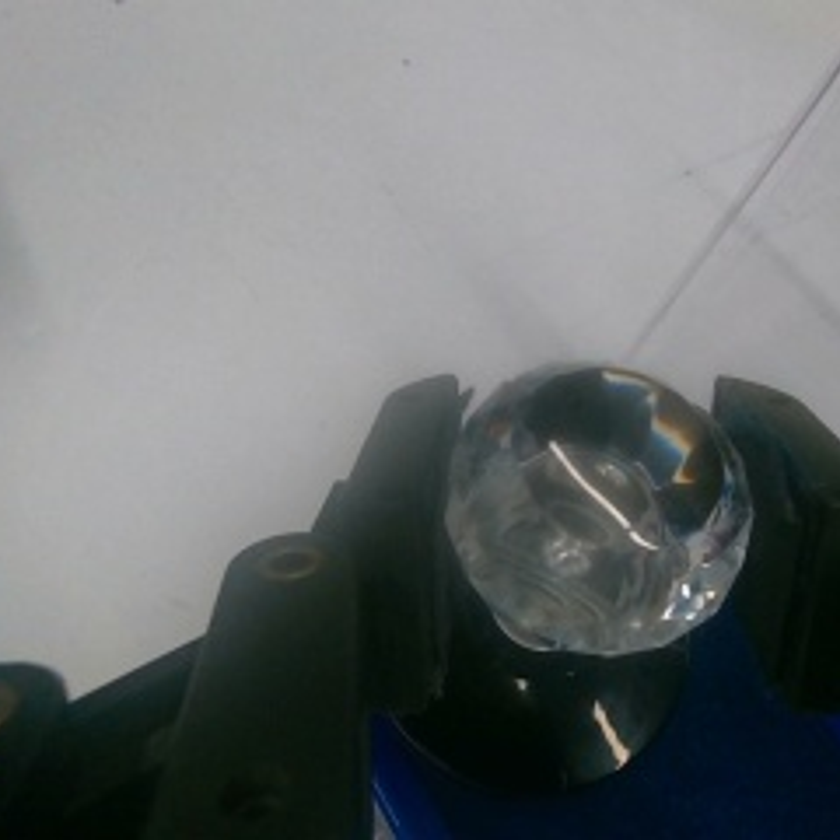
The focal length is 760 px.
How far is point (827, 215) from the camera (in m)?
0.226
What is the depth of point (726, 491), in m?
0.090
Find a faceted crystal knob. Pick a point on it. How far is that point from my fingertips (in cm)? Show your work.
Where the fingertips would meet: pixel (583, 464), depth ≈ 11.2 cm
Faceted crystal knob: pixel (600, 505), depth ≈ 8.9 cm
Forward = object depth - fingertip depth = 8.9 - 11.2 = -2.3 cm
Right of the fingertips ≈ 0.0 cm
Down from the fingertips ≈ 0.4 cm
Distance = √(forward² + right² + down²) = √((-2.3)² + 0.0² + 0.4²) = 2.3 cm
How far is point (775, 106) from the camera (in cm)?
24.7
